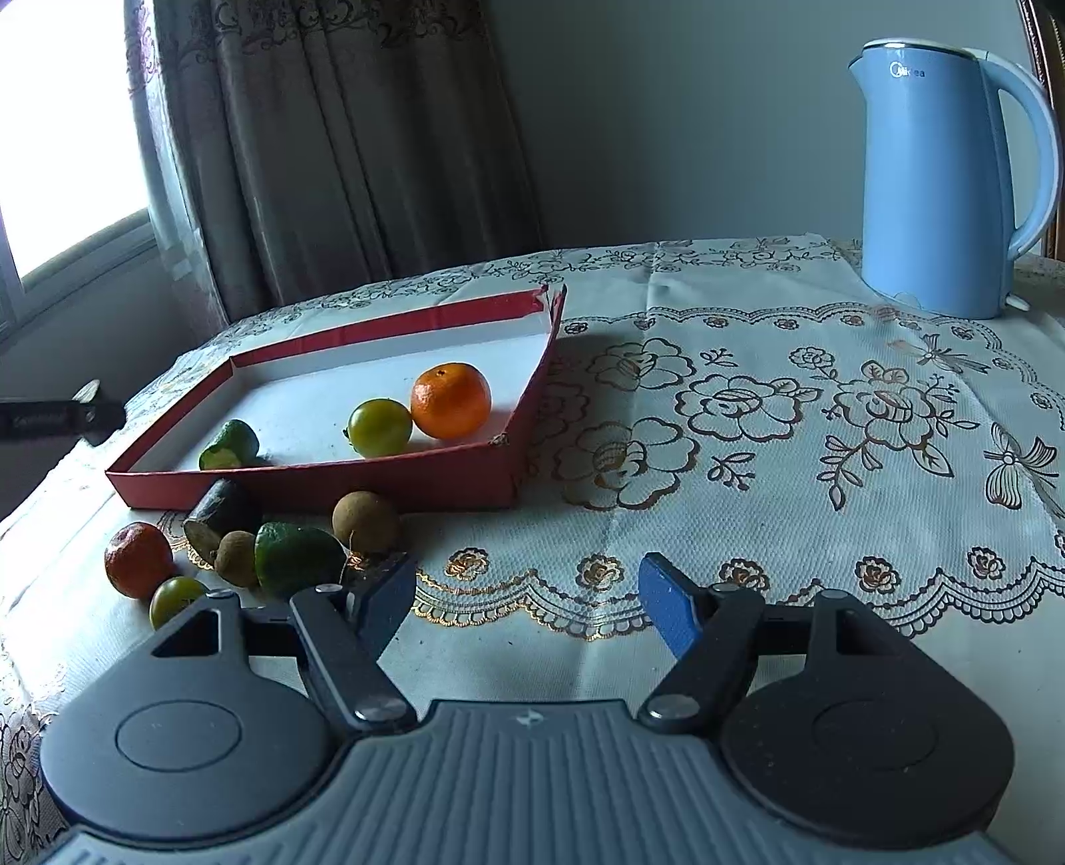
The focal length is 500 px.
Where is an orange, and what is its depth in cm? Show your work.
Location: (449, 398)
Opposite edges: (411, 401), (490, 401)
Span in the image = 490 − 411 = 79 px
True span ≈ 4.2 cm
Distance = focal length × true span / span in the image = 500 × 4.2 / 79 = 26.6 cm
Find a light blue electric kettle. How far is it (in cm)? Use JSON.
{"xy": [918, 232], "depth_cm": 27.8}
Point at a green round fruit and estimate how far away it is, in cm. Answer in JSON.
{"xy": [175, 593], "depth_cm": 16.3}
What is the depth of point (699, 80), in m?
0.79
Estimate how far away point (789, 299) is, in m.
0.34
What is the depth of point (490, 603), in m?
0.17
